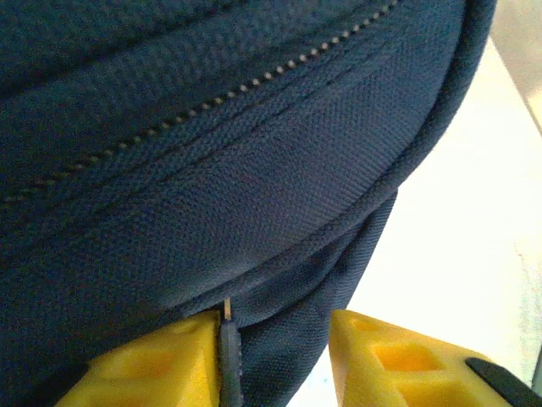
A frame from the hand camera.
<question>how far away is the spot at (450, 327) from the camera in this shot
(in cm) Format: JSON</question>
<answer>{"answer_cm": 26.5}</answer>
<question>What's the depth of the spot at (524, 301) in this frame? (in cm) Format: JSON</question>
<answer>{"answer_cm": 33.3}</answer>
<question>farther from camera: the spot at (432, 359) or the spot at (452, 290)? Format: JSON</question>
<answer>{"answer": "spot at (452, 290)"}</answer>
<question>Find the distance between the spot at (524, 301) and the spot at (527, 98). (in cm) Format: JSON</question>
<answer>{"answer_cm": 30.8}</answer>
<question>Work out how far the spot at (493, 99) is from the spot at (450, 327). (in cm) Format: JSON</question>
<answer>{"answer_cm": 28.3}</answer>
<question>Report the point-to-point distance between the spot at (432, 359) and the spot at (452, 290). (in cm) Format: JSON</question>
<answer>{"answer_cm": 24.6}</answer>
